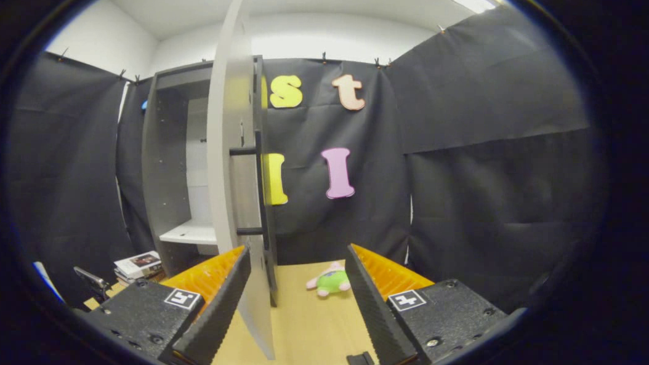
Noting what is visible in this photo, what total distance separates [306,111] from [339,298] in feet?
3.437

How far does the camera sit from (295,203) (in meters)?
1.043

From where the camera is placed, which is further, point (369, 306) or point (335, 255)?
point (335, 255)

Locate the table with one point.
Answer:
(309, 328)

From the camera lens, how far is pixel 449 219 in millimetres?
824

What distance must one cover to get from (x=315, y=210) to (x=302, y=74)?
0.917 m

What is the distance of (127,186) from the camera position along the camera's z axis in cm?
70.8

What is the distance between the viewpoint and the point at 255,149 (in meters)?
0.180

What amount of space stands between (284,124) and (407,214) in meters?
0.928

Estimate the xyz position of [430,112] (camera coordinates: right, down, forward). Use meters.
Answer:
(0.541, -0.379, 0.841)

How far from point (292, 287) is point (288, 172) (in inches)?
25.68

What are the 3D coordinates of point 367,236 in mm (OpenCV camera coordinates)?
(257, 356, 1100)

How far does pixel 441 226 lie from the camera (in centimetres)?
87.0

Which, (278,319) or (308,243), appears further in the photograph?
(308,243)

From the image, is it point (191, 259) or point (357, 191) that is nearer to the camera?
point (191, 259)

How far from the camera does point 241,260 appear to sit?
11.9 cm

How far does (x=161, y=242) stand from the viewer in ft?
1.409

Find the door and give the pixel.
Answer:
(232, 192)

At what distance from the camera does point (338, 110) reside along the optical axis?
1058 millimetres
